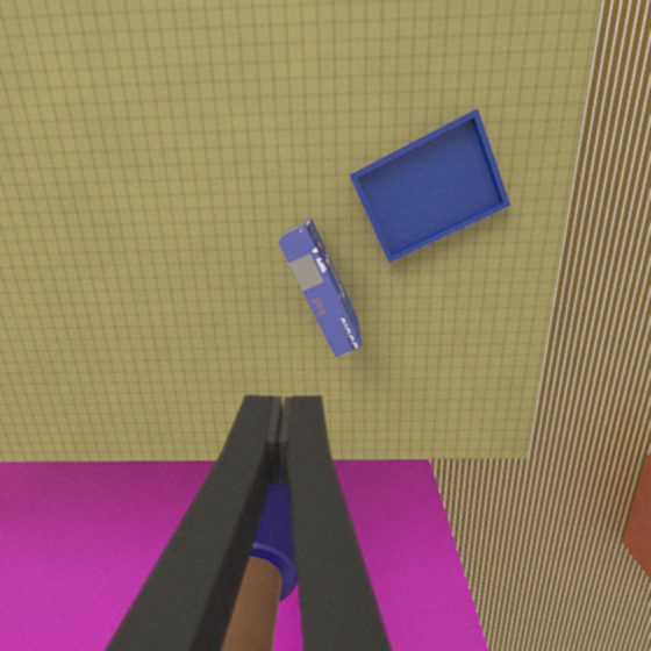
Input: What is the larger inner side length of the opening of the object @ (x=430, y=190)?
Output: 0.088 meters
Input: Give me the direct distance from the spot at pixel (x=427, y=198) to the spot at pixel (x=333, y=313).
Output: 0.114 meters
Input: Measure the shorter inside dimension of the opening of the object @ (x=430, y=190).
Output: 0.063 meters
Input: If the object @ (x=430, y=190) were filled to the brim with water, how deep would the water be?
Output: 0.009 meters
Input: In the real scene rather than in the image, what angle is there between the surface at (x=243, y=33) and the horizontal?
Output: 0°
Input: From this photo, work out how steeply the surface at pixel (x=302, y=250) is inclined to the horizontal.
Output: 0°
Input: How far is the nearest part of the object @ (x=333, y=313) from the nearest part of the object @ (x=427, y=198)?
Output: 0.039 meters
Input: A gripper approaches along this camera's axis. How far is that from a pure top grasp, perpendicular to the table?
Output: 20°
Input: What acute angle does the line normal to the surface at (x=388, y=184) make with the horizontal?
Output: 90°
